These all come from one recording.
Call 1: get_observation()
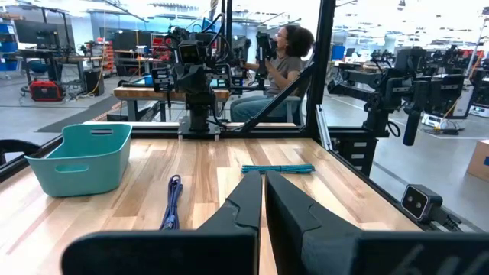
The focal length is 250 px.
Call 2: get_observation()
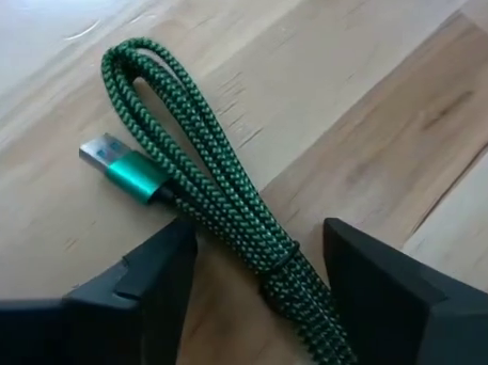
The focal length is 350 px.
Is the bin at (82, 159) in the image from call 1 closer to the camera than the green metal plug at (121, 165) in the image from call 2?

nope

